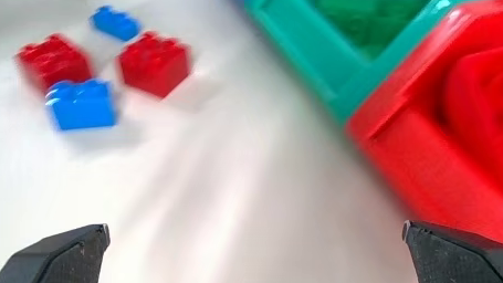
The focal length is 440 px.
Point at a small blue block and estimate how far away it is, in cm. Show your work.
Position in the image: (81, 105)
Opposite edges: (48, 107), (112, 101)
Size in pixels = √((112 - 48)² + (107 - 101)²) = 64 px
True size ≈ 3.2 cm
Distance from the camera = focal length · true size / size in pixels = 440 · 3.2 / 64 = 22.0 cm
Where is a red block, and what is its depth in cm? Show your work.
Position in the image: (154, 64)
Opposite edges: (123, 51), (187, 75)
Size in pixels = √((187 - 123)² + (75 - 51)²) = 68 px
True size ≈ 3.9 cm
Distance from the camera = focal length · true size / size in pixels = 440 · 3.9 / 68 = 25.2 cm
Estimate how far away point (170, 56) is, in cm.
25.0
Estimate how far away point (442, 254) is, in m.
0.087
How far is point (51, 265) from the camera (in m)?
0.073
